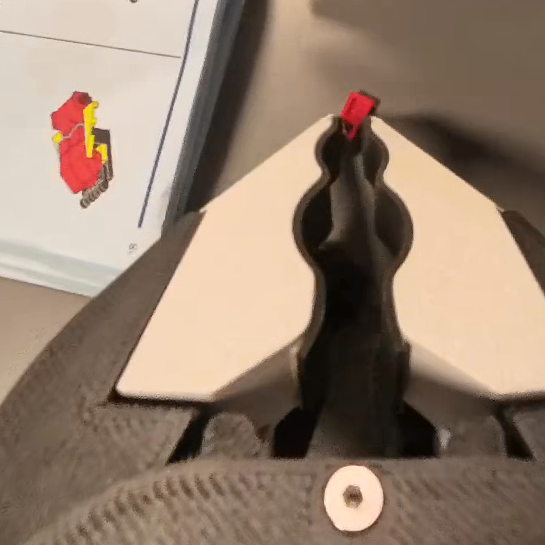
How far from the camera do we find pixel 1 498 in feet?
0.217

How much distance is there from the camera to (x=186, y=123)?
0.462ft

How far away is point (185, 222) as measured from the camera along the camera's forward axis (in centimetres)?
9.9

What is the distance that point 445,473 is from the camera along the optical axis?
56 mm

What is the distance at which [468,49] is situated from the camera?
0.454 ft

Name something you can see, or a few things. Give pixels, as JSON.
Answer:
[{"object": "tiny red plastic brick", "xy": [355, 108]}]

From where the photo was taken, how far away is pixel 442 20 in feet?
0.461

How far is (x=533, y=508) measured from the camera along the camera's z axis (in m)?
0.052
